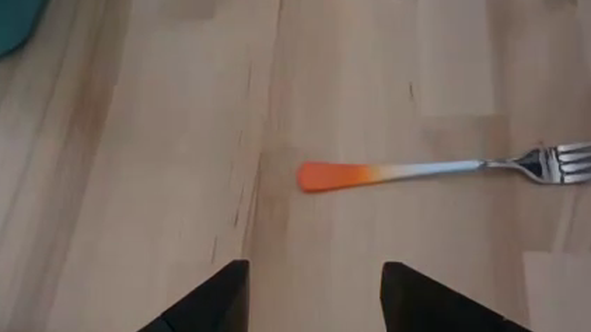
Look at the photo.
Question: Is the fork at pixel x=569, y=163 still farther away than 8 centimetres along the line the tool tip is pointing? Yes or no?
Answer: Yes

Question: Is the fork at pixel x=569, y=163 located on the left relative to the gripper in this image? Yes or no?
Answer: No

